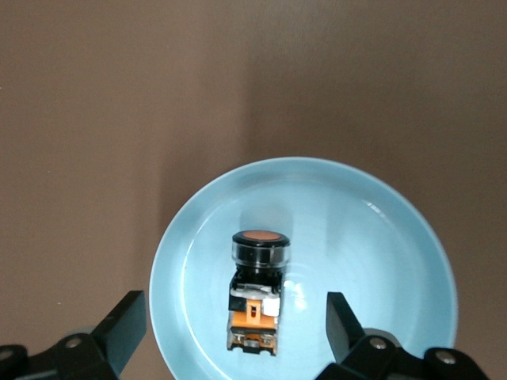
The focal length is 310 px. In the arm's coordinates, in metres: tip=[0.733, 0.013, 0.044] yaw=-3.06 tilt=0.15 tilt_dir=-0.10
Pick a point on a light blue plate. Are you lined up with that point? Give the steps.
Light blue plate: at (363, 245)
Going straight down, the gripper lands at: (240, 302)
Error right in the image ≈ 0.072 m
Error up in the image ≈ 0.027 m
Image right, in the arm's axes = (cos(yaw), sin(yaw)) = (cos(-3.06), sin(-3.06)) = (-0.997, -0.082)
Image up, in the arm's axes = (-sin(yaw), cos(yaw)) = (0.082, -0.997)
Move = error right * image right + error up * image up = 0.072 * (-0.997, -0.082) + 0.027 * (0.082, -0.997) = (-0.070, -0.033) m
New position = tip + move = (0.733, 0.013) + (-0.070, -0.033) = (0.663, -0.020) m
Distance to move = sqrt((-0.070)^2 + (-0.033)^2) = 0.077 m
Lined up (within 0.02 m)? 0.077 >= 0.02, so no
